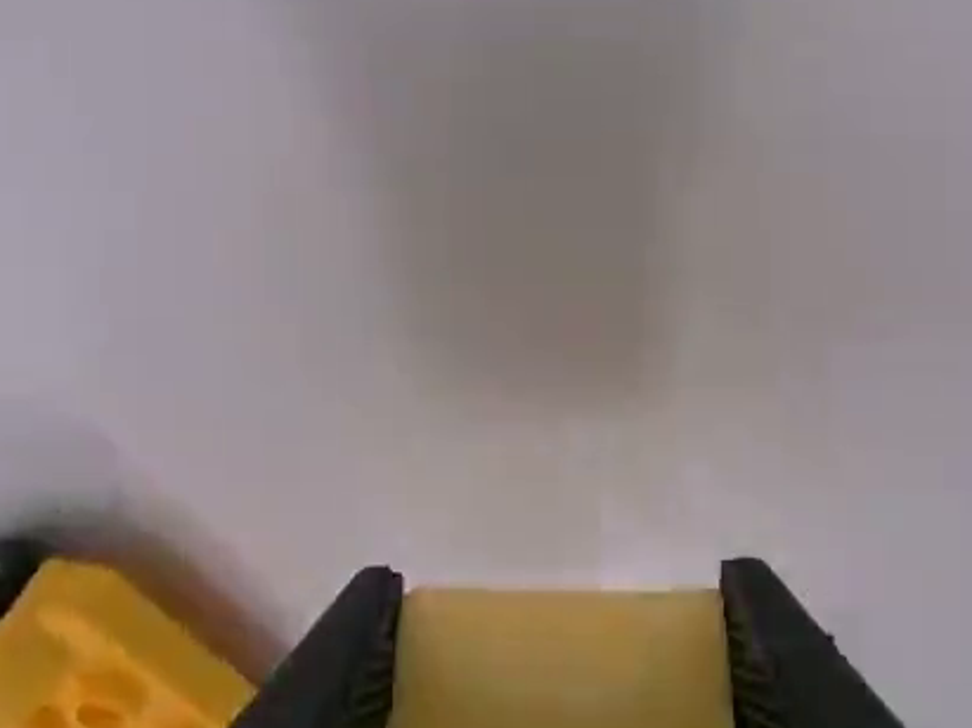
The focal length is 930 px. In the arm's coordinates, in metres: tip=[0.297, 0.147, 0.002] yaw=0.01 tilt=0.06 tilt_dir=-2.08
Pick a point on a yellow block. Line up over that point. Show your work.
Yellow block: at (564, 719)
Where the gripper would land: (572, 617)
Gap right in the image: about 0.000 m
Gap up in the image: about 0.001 m
Image right, in the arm's axes = (cos(yaw), sin(yaw)) = (cos(0.01), sin(0.01)) = (1.000, 0.010)
Image up, in the arm's axes = (-sin(yaw), cos(yaw)) = (-0.010, 1.000)
Move = gap right * image right + gap up * image up = 0.000 * (1.000, 0.010) + 0.001 * (-0.010, 1.000) = (0.000, 0.001) m
Target = tip + move = (0.297, 0.147) + (0.000, 0.001) = (0.297, 0.148) m
Length of the move = sqrt(0.000^2 + 0.001^2) = 0.001 m
Lined up already (within 0.02 m)? 0.001 < 0.02, so yes
